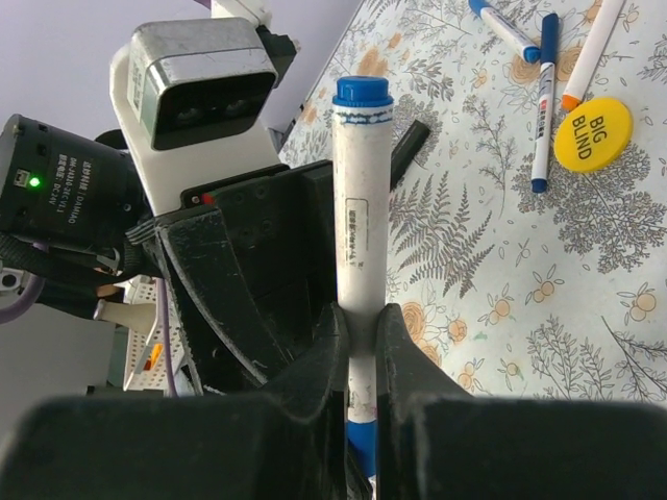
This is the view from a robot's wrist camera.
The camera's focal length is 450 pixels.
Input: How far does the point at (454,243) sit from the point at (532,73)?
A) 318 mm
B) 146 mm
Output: B)
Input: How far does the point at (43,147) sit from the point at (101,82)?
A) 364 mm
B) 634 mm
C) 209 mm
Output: B)
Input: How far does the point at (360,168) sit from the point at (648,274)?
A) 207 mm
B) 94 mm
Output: A)
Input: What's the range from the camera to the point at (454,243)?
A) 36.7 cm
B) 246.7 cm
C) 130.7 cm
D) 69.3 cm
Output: A)
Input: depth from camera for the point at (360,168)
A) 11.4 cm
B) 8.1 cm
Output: A)
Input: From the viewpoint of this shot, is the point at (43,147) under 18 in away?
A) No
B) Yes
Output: B)
